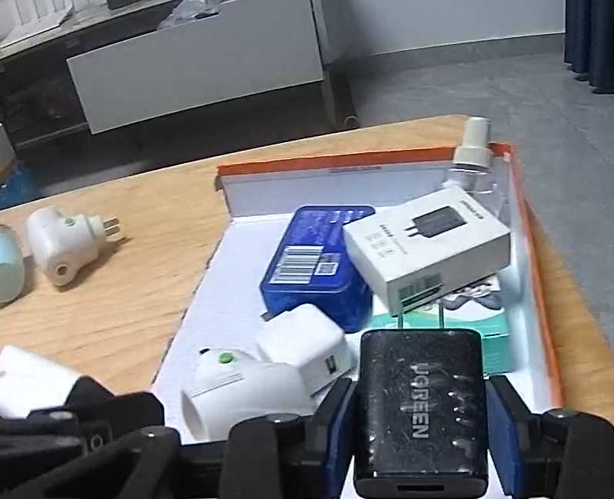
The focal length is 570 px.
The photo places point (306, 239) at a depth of 356 mm.
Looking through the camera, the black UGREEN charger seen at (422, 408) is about 119 mm away.
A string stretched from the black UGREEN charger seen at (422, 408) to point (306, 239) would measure 242 mm.
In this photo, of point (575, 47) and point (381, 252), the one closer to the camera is point (381, 252).
